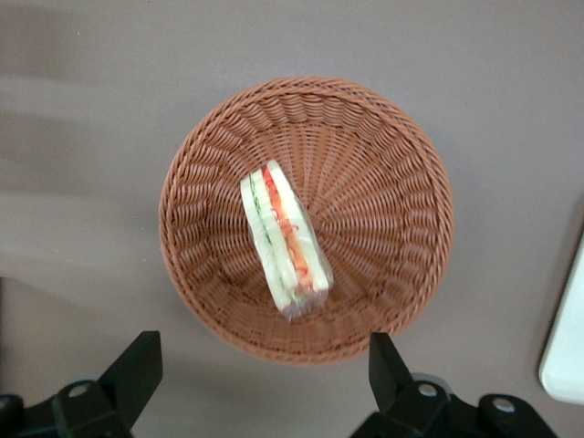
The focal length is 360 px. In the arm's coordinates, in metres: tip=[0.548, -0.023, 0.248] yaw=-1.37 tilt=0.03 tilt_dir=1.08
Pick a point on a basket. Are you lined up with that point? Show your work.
Basket: at (383, 182)
Where the gripper would land: (282, 262)
Gap right in the picture ≈ 0.106 m
Gap up in the picture ≈ 0.061 m
Picture right, in the arm's axes = (cos(yaw), sin(yaw)) = (cos(-1.37), sin(-1.37)) = (0.199, -0.980)
Picture up, in the arm's axes = (-sin(yaw), cos(yaw)) = (0.980, 0.199)
Move = gap right × picture right + gap up × picture up = 0.106 × (0.199, -0.980) + 0.061 × (0.980, 0.199) = (0.081, -0.092) m
New position = tip + move = (0.548, -0.023) + (0.081, -0.092) = (0.629, -0.115) m
Distance to move = √(0.081² + (-0.092)²) = 0.123 m
Lined up (within 0.02 m)? 0.123 ≥ 0.02, so no
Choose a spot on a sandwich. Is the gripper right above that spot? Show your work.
Sandwich: at (284, 241)
Where the gripper would land: (282, 262)
Gap right in the picture ≈ 0.001 m
Gap up in the picture ≈ 0.015 m
Picture right, in the arm's axes = (cos(yaw), sin(yaw)) = (cos(-1.37), sin(-1.37)) = (0.199, -0.980)
Picture up, in the arm's axes = (-sin(yaw), cos(yaw)) = (0.980, 0.199)
Move = gap right × picture right + gap up × picture up = 0.001 × (0.199, -0.980) + 0.015 × (0.980, 0.199) = (0.015, 0.002) m
New position = tip + move = (0.548, -0.023) + (0.015, 0.002) = (0.563, -0.021) m
Distance to move = √(0.015² + 0.002²) = 0.015 m
Lined up (within 0.02 m)? 0.015 < 0.02, so yes
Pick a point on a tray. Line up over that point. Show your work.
Tray: at (567, 347)
Where the gripper would land: (282, 262)
Gap right in the picture ≈ 0.336 m
Gap up in the picture ≈ -0.140 m
Picture right, in the arm's axes = (cos(yaw), sin(yaw)) = (cos(-1.37), sin(-1.37)) = (0.199, -0.980)
Picture up, in the arm's axes = (-sin(yaw), cos(yaw)) = (0.980, 0.199)
Move = gap right × picture right + gap up × picture up = 0.336 × (0.199, -0.980) + (-0.140) × (0.980, 0.199) = (-0.070, -0.357) m
New position = tip + move = (0.548, -0.023) + (-0.070, -0.357) = (0.478, -0.380) m
Distance to move = √((-0.070)² + (-0.357)²) = 0.364 m
Lined up before moving (within 0.02 m)? 0.364 ≥ 0.02, so no
